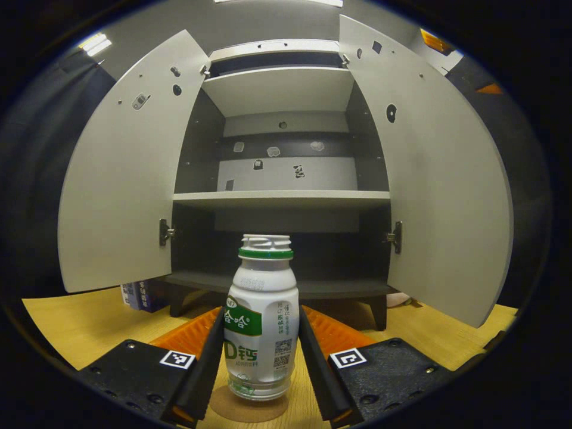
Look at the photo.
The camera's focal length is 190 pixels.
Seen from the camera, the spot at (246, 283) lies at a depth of 11 cm.
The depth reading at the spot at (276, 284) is 11 cm.
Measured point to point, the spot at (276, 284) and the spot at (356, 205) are 36 cm apart.
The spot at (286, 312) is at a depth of 11 cm.
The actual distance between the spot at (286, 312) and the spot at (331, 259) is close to 50 cm.
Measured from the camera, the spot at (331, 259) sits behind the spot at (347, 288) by 24 cm.
